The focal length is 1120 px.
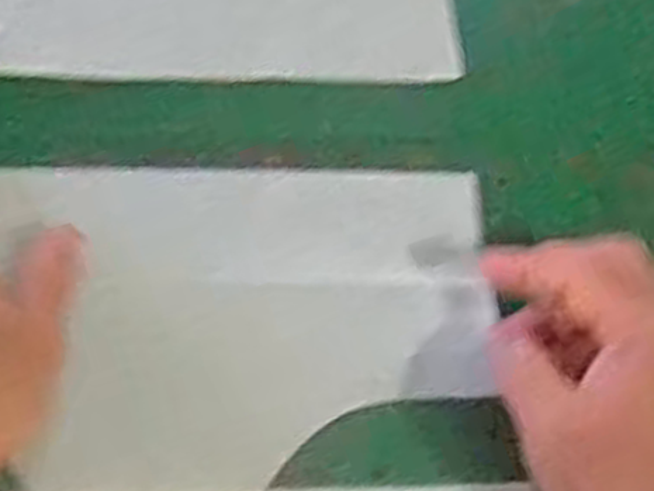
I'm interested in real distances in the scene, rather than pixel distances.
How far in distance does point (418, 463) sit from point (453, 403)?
0.104ft

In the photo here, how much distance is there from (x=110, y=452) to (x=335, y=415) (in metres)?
0.102

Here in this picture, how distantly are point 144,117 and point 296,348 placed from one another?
0.476 ft

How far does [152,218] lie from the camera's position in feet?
1.731

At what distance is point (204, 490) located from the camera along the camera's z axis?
47.4cm

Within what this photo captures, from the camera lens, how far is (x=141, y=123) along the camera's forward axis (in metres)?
0.562

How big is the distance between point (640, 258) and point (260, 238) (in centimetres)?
17.3

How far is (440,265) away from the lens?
1.751ft

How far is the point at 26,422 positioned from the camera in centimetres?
46.1

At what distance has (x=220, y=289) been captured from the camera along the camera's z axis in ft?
1.718

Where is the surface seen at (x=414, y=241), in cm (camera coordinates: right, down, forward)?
(4.1, -0.2, 53.8)

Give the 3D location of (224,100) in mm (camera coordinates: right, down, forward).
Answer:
(-53, -75, 574)

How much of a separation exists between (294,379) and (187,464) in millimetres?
64

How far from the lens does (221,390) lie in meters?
0.501

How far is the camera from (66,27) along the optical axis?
1.907 feet

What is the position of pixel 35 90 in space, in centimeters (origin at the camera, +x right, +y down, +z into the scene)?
(-14.7, -7.8, 55.3)

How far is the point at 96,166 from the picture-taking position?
54.7 centimetres

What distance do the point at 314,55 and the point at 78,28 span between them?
0.127m

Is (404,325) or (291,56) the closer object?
(404,325)

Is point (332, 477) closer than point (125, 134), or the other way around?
point (332, 477)
